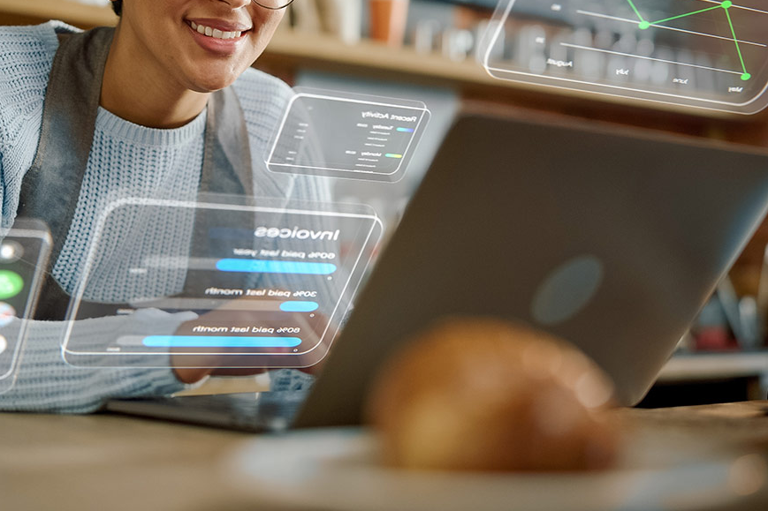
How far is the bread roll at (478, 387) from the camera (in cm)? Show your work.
Opposite edges: (368, 397), (612, 395)
Physical span ≈ 9.8 cm
Span in pixels = √((612 − 368)² + (397 − 395)²) = 244 px
Focal length ≈ 930 px
Distance = focal length × physical span ÷ span in pixels = 930 × 9.8 ÷ 244 = 37.4 cm
